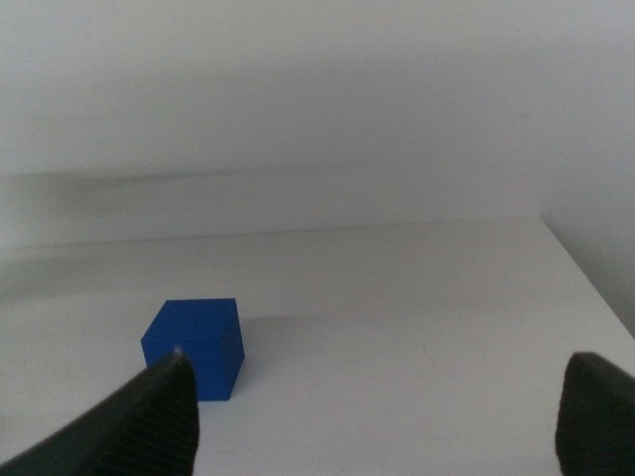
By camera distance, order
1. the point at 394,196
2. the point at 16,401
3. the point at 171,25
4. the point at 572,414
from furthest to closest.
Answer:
the point at 394,196 → the point at 171,25 → the point at 16,401 → the point at 572,414

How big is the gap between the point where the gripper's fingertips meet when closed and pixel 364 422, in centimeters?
27.9

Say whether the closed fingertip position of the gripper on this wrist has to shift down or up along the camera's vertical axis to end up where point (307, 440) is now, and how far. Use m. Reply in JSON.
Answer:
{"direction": "down", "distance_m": 0.094}

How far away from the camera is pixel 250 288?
0.550 metres

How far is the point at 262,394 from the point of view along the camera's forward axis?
41.3 centimetres

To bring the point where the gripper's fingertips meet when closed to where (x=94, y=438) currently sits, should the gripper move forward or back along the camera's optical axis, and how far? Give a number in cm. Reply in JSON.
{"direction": "back", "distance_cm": 3.4}

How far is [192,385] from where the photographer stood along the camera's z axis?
0.115 meters

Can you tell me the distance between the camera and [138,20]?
22.87 inches

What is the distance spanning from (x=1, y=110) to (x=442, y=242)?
0.465 meters

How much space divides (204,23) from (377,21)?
166 mm

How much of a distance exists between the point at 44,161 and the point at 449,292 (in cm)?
43.8

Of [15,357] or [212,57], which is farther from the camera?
[212,57]

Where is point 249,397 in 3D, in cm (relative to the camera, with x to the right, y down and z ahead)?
(-4.6, 10.8, 41.1)

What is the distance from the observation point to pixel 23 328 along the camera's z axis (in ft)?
1.671

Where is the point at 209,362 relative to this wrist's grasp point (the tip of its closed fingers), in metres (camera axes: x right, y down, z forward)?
(-0.083, 0.051, 0.279)

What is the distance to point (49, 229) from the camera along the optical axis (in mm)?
678

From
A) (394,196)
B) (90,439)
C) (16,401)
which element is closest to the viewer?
(90,439)

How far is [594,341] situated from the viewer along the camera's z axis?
44.6cm

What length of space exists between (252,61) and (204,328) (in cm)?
30.4

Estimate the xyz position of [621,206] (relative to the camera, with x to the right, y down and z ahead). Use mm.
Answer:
(337, -35, 652)

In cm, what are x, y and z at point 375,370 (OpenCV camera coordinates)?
(4.1, 9.6, 43.0)

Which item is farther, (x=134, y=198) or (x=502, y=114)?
(x=134, y=198)

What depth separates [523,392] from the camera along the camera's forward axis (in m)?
0.402

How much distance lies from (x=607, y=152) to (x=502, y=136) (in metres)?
0.116

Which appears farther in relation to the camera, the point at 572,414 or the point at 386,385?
the point at 386,385

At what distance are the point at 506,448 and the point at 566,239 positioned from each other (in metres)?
0.378

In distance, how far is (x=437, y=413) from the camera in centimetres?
38.8
